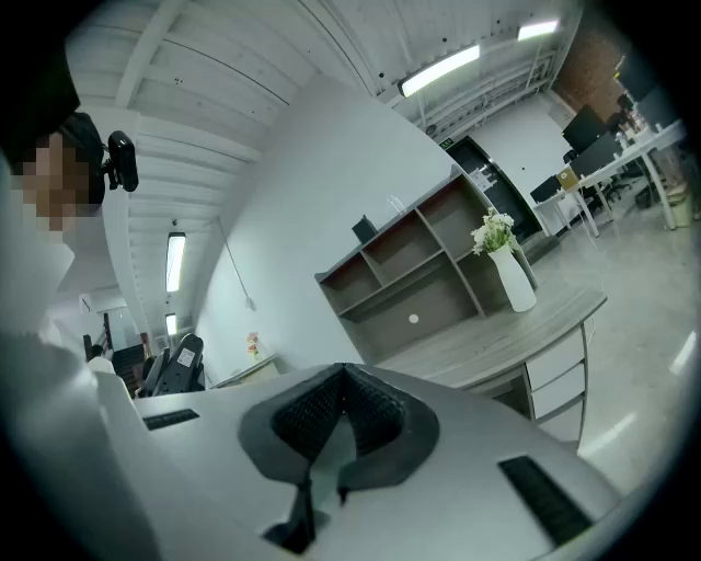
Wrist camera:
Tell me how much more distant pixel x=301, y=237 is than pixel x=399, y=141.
The gap is 390 mm.
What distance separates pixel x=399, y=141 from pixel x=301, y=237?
They're about 841 mm apart.
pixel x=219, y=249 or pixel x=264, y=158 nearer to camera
Pixel x=264, y=158, by the look of it.
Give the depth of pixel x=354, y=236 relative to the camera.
Its depth is about 924 mm.
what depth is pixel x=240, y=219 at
Somewhere near 1454 mm.
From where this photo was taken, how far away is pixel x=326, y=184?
It's roughly 954 mm from the lens.
